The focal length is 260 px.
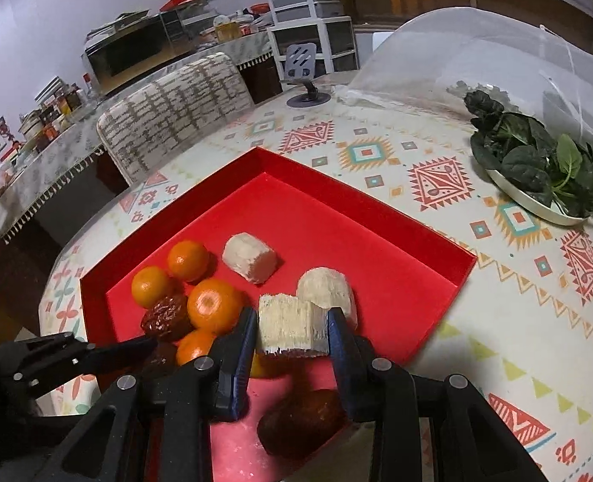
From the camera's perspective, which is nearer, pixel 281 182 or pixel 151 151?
pixel 281 182

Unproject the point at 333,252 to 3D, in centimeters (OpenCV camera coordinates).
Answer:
(2.8, 0.8, 19.6)

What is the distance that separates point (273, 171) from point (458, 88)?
35.1cm

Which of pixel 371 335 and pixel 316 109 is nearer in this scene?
pixel 371 335

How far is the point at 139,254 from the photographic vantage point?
226mm

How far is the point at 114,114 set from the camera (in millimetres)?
427

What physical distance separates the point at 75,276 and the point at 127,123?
0.388 meters

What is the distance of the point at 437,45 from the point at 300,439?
511 millimetres

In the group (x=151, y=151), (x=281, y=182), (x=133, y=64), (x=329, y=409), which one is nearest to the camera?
(x=329, y=409)

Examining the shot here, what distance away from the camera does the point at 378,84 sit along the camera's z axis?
35.7 cm

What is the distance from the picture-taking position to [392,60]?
334 millimetres

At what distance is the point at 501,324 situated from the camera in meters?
0.130

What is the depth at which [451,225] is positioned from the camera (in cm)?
19.3

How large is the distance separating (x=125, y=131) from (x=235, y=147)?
332 millimetres

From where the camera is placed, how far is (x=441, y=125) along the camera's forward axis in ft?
0.999

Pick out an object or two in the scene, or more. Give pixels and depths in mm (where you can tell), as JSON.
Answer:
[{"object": "clear mesh cover", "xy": [483, 51]}, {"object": "patterned tablecloth", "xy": [441, 174], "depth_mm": 237}, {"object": "brown-red fruit", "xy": [302, 423], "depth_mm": 99}]

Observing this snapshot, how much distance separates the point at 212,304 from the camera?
151 mm

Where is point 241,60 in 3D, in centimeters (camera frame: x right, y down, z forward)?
(-29.4, -99.3, 115.8)
